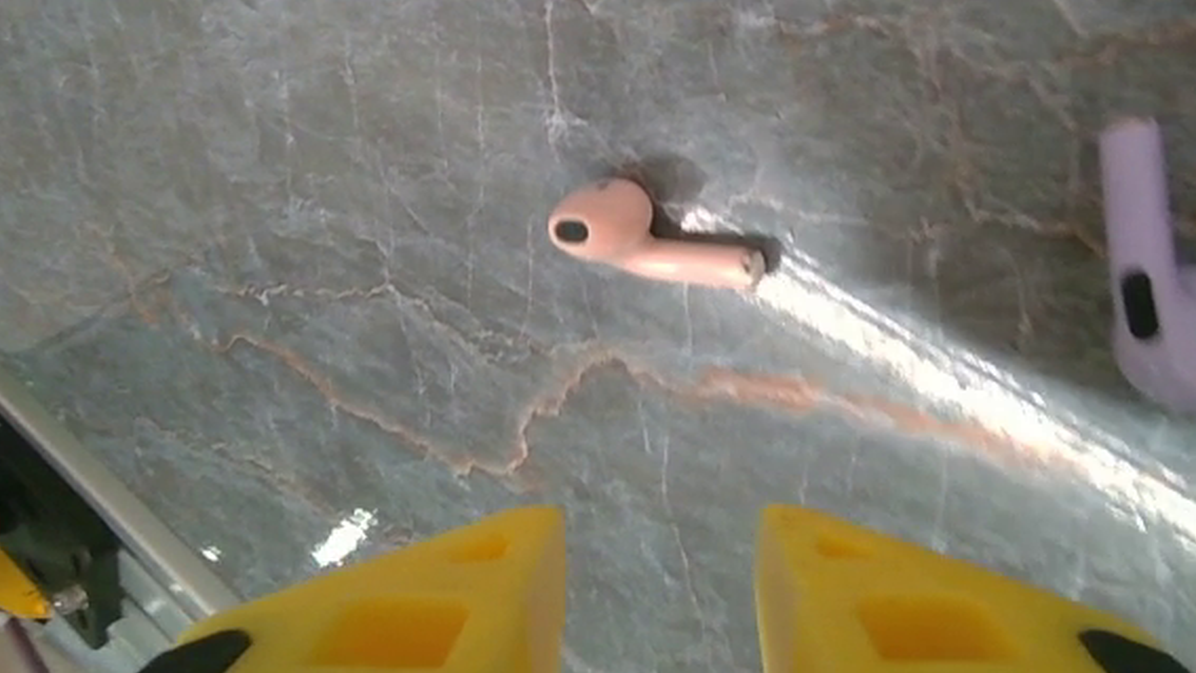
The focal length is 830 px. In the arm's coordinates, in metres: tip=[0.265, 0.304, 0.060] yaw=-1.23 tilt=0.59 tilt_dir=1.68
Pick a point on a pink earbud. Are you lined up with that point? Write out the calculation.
Pink earbud: at (600, 222)
Going straight down, the gripper lands at: (809, 388)
Gap right in the picture ~ -0.028 m
Gap up in the picture ~ 0.025 m
Picture right, in the arm's axes = (cos(yaw), sin(yaw)) = (cos(-1.23), sin(-1.23)) = (0.334, -0.942)
Picture up, in the arm's axes = (-sin(yaw), cos(yaw)) = (0.942, 0.334)
Move = gap right * picture right + gap up * picture up = -0.028 * (0.334, -0.942) + 0.025 * (0.942, 0.334) = (0.014, 0.035) m
New position = tip + move = (0.265, 0.304) + (0.014, 0.035) = (0.279, 0.339) m
Length of the move = sqrt(0.014**2 + 0.035**2) = 0.038 m
Lined up (within 0.02 m)? 0.038 >= 0.02, so no
